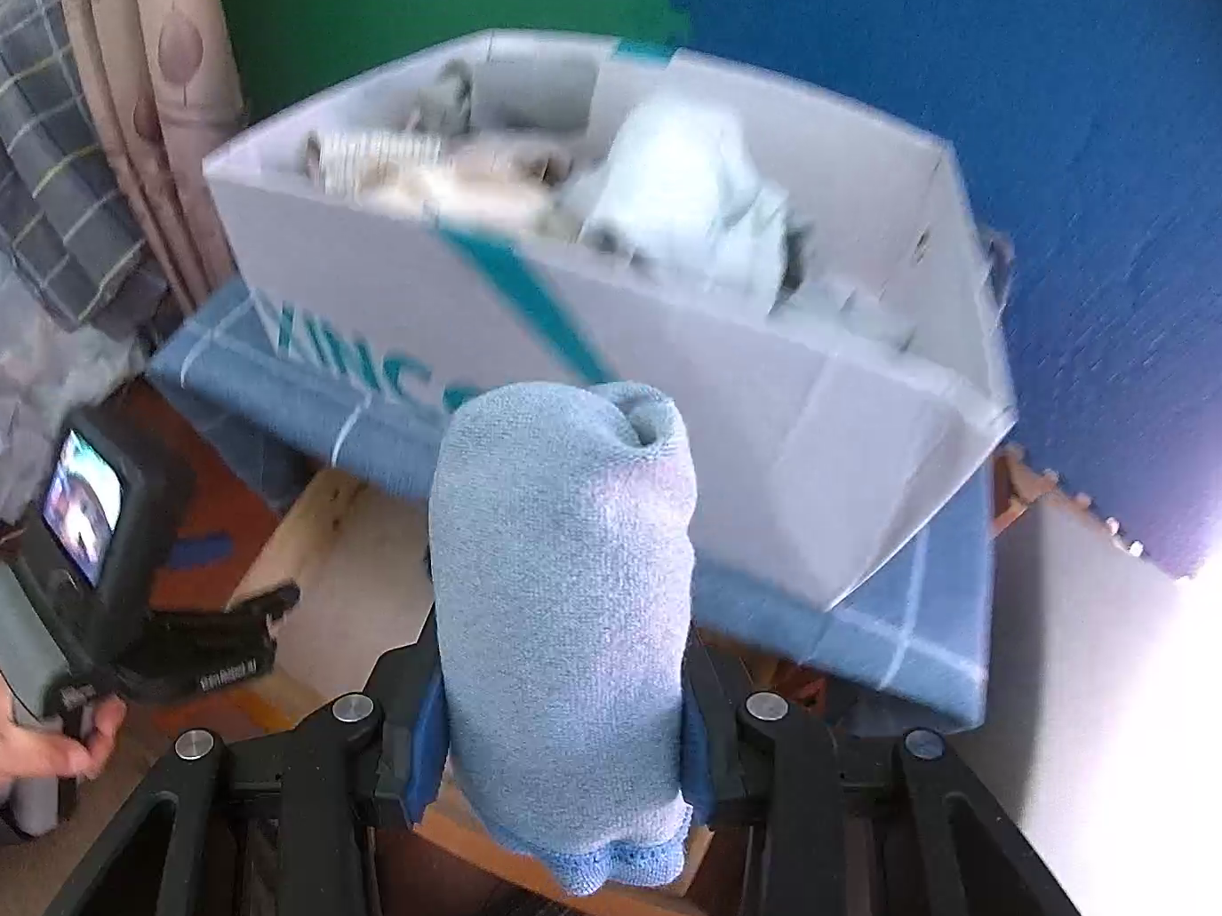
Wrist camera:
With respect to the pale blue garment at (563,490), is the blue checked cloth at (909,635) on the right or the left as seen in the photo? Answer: right
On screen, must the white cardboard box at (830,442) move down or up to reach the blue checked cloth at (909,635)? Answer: down
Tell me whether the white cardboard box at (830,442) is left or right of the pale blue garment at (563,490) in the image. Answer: right
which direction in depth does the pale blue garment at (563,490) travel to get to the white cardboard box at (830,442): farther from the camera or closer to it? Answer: farther
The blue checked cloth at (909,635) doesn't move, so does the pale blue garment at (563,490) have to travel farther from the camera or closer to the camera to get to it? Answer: farther
